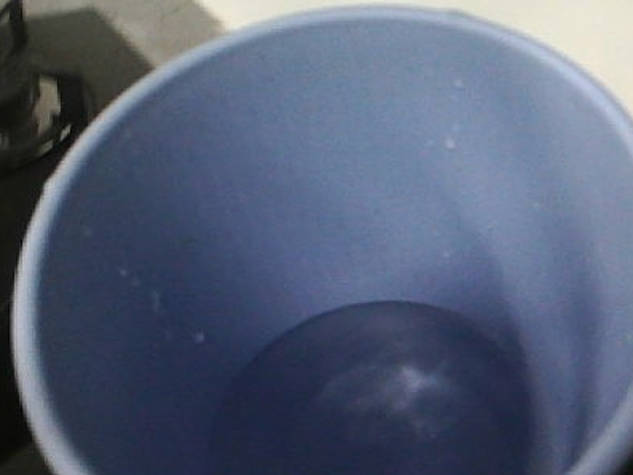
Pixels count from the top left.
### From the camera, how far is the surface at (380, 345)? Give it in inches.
The depth is 6.1 inches.

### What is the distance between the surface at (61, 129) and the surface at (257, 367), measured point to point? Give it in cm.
~52.3 centimeters

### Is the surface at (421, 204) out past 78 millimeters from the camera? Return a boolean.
true

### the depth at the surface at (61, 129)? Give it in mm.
That's 626 millimeters.

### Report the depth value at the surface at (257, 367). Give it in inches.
About 5.9 inches.

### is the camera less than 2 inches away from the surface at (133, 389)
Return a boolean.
false

